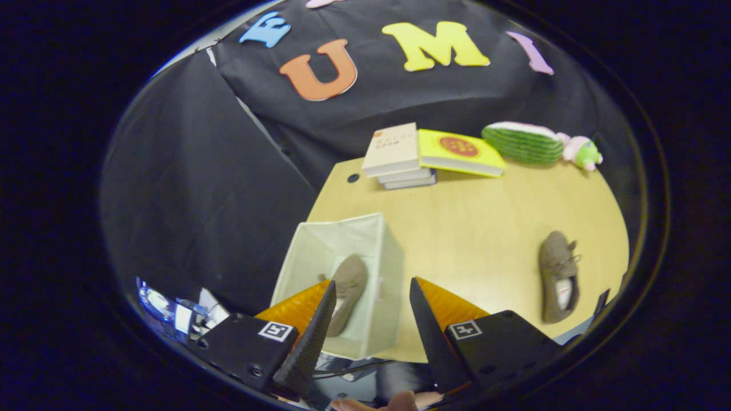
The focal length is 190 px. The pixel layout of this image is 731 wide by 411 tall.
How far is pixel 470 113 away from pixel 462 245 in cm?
56.3

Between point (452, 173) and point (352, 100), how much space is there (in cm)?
49.5

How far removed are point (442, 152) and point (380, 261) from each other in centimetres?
37.4

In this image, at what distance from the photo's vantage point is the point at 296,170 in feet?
3.329

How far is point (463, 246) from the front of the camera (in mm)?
381

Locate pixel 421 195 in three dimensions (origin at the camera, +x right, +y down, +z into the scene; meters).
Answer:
(0.141, -0.057, 0.528)

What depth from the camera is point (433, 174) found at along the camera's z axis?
20.23 inches

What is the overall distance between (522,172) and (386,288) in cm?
53.4

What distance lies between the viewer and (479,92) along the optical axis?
0.453m

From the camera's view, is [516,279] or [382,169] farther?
[382,169]

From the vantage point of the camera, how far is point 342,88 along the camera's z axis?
55.9 centimetres

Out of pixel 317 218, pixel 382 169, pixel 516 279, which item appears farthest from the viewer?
pixel 317 218

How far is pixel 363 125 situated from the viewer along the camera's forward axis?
70.4 cm

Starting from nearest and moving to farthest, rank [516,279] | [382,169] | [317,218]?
[516,279] < [382,169] < [317,218]

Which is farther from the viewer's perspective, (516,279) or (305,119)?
(305,119)

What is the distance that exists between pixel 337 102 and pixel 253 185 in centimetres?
60.6

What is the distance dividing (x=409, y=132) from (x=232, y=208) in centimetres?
85.7

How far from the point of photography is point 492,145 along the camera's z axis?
49.0cm

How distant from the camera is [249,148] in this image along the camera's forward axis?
2.429 ft

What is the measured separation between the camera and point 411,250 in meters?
0.427

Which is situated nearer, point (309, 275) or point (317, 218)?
point (309, 275)

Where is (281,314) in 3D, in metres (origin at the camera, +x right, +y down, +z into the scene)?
(-0.054, 0.069, 0.084)

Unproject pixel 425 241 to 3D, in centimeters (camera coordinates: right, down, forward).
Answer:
(12.5, 7.7, 42.9)
